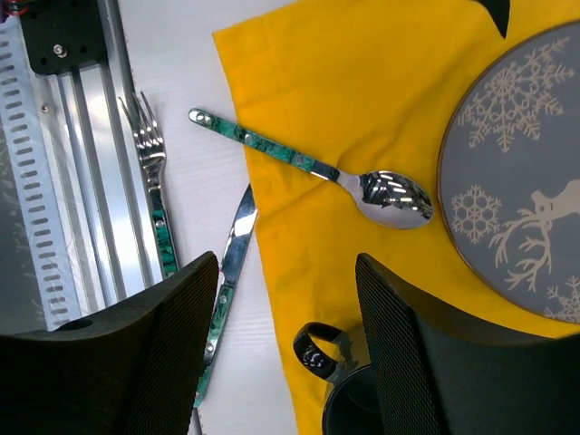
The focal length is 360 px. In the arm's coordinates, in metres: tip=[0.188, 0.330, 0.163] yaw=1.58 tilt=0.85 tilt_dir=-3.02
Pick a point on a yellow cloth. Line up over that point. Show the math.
Yellow cloth: at (357, 83)
Spot straight below the gripper: (310, 233)
Offset right in the image ≈ 0.036 m
Offset up in the image ≈ 0.120 m
Image right, in the arm's axes = (cos(yaw), sin(yaw)) = (cos(1.58), sin(1.58)) = (-0.009, 1.000)
Image up, in the arm's axes = (-sin(yaw), cos(yaw)) = (-1.000, -0.009)
Move = offset right × image right + offset up × image up = 0.036 × (-0.009, 1.000) + 0.120 × (-1.000, -0.009) = (-0.120, 0.035) m
Target = tip + move = (0.188, 0.330) + (-0.120, 0.035) = (0.068, 0.365) m
Distance to move = √((-0.120)² + 0.035²) = 0.125 m
Lined up already (within 0.02 m)? 0.125 ≥ 0.02, so no
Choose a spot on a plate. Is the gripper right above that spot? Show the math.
Plate: at (510, 158)
Spot straight below the gripper: (310, 233)
Offset right in the image ≈ 0.151 m
Offset up in the image ≈ 0.060 m
Image right, in the arm's axes = (cos(yaw), sin(yaw)) = (cos(1.58), sin(1.58)) = (-0.009, 1.000)
Image up, in the arm's axes = (-sin(yaw), cos(yaw)) = (-1.000, -0.009)
Move = offset right × image right + offset up × image up = 0.151 × (-0.009, 1.000) + 0.060 × (-1.000, -0.009) = (-0.061, 0.150) m
Target = tip + move = (0.188, 0.330) + (-0.061, 0.150) = (0.127, 0.480) m
Distance to move = √((-0.061)² + 0.150²) = 0.162 m
Lined up (within 0.02 m)? 0.162 ≥ 0.02, so no
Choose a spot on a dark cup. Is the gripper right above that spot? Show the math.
Dark cup: at (351, 412)
Spot straight below the gripper: (310, 233)
Offset right in the image ≈ 0.035 m
Offset up in the image ≈ -0.139 m
Image right, in the arm's axes = (cos(yaw), sin(yaw)) = (cos(1.58), sin(1.58)) = (-0.009, 1.000)
Image up, in the arm's axes = (-sin(yaw), cos(yaw)) = (-1.000, -0.009)
Move = offset right × image right + offset up × image up = 0.035 × (-0.009, 1.000) + (-0.139) × (-1.000, -0.009) = (0.139, 0.036) m
Target = tip + move = (0.188, 0.330) + (0.139, 0.036) = (0.327, 0.366) m
Distance to move = √(0.139² + 0.036²) = 0.144 m
Lined up (within 0.02 m)? 0.144 ≥ 0.02, so no
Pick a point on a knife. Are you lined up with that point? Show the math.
Knife: at (242, 227)
Spot straight below the gripper: (310, 233)
Offset right in the image ≈ -0.059 m
Offset up in the image ≈ 0.005 m
Image right, in the arm's axes = (cos(yaw), sin(yaw)) = (cos(1.58), sin(1.58)) = (-0.009, 1.000)
Image up, in the arm's axes = (-sin(yaw), cos(yaw)) = (-1.000, -0.009)
Move = offset right × image right + offset up × image up = -0.059 × (-0.009, 1.000) + 0.005 × (-1.000, -0.009) = (-0.004, -0.059) m
Target = tip + move = (0.188, 0.330) + (-0.004, -0.059) = (0.184, 0.271) m
Distance to move = √((-0.004)² + (-0.059)²) = 0.059 m
Lined up (within 0.02 m)? 0.059 ≥ 0.02, so no
